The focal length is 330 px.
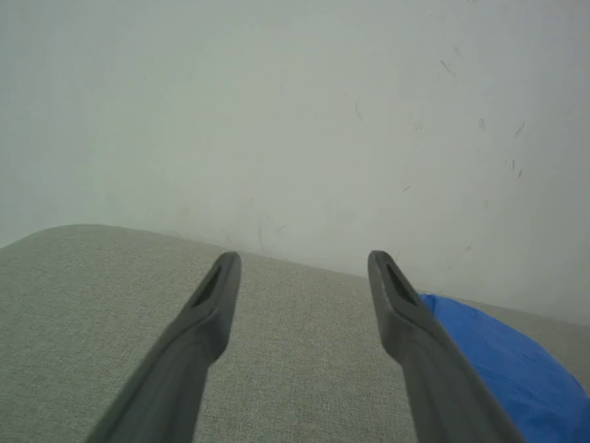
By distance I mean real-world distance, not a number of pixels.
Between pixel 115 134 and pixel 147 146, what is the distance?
5.8 centimetres

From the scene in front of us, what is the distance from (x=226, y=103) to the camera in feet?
1.759

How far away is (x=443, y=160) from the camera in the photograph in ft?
1.752

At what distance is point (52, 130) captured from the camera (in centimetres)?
58.4

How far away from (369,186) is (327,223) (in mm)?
101

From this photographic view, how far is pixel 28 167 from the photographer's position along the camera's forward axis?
0.618m

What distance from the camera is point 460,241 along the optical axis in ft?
1.925

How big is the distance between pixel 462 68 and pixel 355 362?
0.451 m

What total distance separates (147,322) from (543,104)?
619 mm

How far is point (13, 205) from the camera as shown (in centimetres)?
65.4

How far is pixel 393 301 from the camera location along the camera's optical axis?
8.2cm

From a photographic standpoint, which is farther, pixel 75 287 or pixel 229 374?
pixel 75 287

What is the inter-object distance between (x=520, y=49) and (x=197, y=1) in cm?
48.8

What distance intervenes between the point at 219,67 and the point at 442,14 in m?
0.343

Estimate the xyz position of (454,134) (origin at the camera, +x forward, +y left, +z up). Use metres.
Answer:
(0.516, -0.258, 0.142)

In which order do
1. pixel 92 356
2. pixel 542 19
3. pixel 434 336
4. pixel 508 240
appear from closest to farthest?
pixel 434 336 < pixel 92 356 < pixel 542 19 < pixel 508 240

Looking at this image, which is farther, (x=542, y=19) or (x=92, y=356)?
(x=542, y=19)

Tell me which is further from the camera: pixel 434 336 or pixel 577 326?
pixel 577 326

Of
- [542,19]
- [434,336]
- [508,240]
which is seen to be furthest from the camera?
[508,240]

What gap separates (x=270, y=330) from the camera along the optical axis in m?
0.325

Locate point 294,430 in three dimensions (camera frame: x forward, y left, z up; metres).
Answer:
(0.235, 0.000, -0.148)

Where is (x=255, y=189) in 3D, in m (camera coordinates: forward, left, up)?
(0.588, 0.070, 0.057)

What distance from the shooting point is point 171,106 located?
1.796 feet
